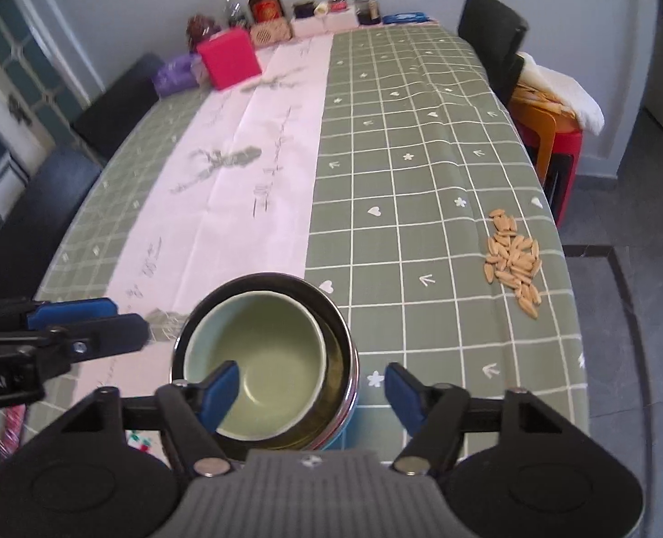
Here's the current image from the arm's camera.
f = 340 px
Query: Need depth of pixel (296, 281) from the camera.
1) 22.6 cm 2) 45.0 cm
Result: 1
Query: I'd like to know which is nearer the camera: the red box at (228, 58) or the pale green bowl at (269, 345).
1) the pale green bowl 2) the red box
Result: 1
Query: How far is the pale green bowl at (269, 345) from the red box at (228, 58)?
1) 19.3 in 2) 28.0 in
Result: 2
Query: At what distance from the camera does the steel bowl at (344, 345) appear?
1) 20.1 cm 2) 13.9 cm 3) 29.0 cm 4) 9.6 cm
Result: 1
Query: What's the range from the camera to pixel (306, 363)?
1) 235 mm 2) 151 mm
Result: 1
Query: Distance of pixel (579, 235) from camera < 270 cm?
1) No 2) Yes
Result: 2
